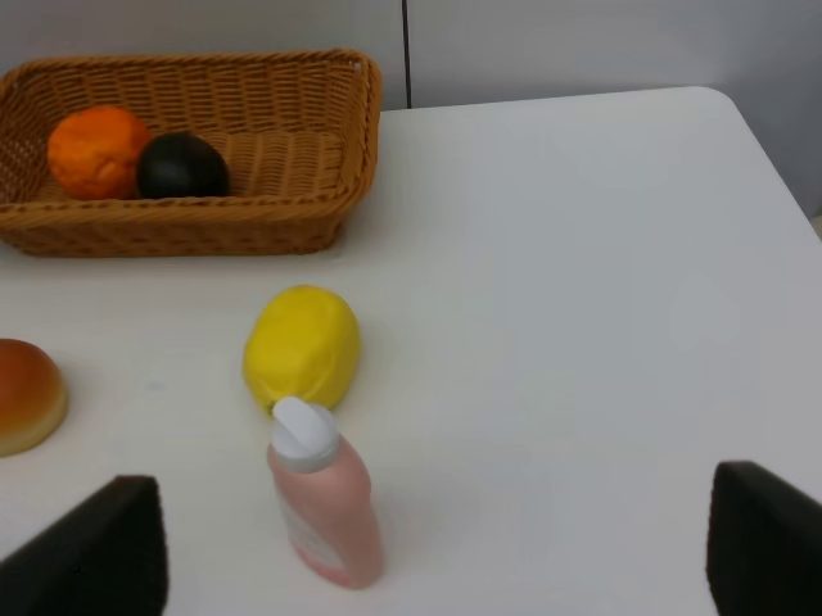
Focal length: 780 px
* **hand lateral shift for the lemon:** left 5.5 centimetres
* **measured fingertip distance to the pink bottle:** 21.8 centimetres
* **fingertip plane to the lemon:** 30.1 centimetres
